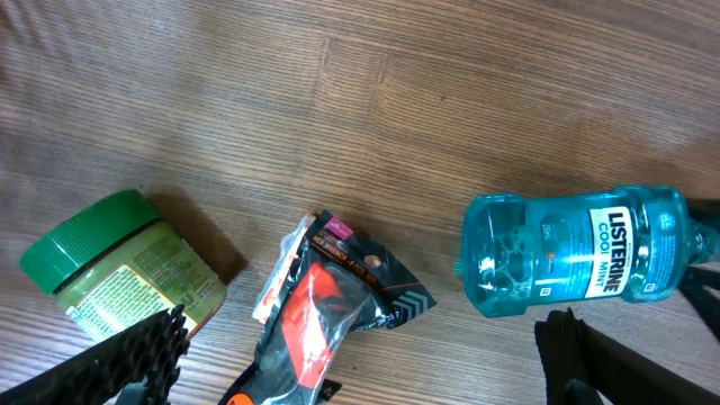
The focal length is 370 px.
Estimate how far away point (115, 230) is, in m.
0.182
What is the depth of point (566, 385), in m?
0.084
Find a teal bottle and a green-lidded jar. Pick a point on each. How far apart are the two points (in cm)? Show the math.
Teal bottle: pixel (605, 245), depth ≈ 18.5 cm
Green-lidded jar: pixel (118, 269), depth ≈ 17.8 cm
Gap across the image ≈ 24.5 cm
Depth gap = 18.5 - 17.8 = 0.7 cm
Total distance = √(gap across the image² + depth gap²) = √(24.5² + 0.7²) = 24.5 cm
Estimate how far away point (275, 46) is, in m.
0.219
